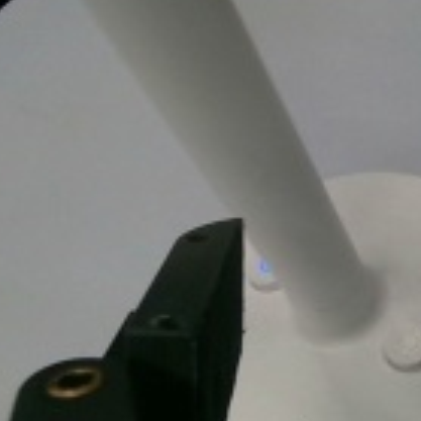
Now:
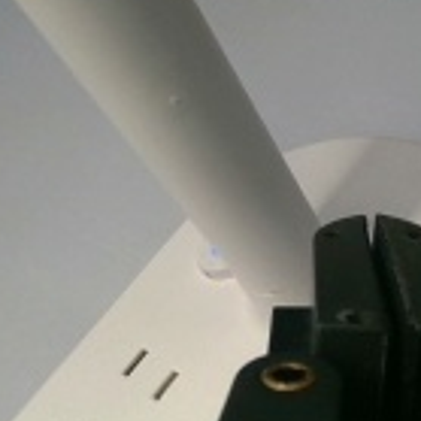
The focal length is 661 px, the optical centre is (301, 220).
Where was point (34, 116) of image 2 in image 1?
[80, 119]
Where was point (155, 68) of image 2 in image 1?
[245, 154]
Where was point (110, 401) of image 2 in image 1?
hidden
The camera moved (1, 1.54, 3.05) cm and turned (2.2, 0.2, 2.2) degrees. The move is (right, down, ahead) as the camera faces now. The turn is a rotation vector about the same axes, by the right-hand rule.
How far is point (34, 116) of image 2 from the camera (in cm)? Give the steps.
Same point in image 1: (80, 119)
Lens distortion: small
Corrected for the turn = (80, 119) rotated by (-2.2, -0.2, -2.2) degrees = (75, 153)
Parallax in x = 75 - 34 = 41 px
Pixels from centre = 75 - 301 = -226 px
Depth = (focal length × move right - pixels from centre × move ahead) / parallax = (661 × 1 - (-226) × 3.05) / 41 = (661 - (-689.3)) / 41 = 1350.3 / 41 = 32.9 cm
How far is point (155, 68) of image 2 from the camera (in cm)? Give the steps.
Same point in image 1: (245, 154)
Lens distortion: small
Corrected for the turn = (245, 154) rotated by (-2.2, -0.2, -2.2) degrees = (241, 182)
Parallax in y = 182 - 68 = 114 px
Pixels from centre = 182 - 220 = -38 px
Depth = (focal length × move down - pixels from centre × move ahead) / parallax = (661 × 1.54 - (-38) × 3.05) / 114 = (1017.94 - (-115.9)) / 114 = 1133.84 / 114 = 9.9 cm
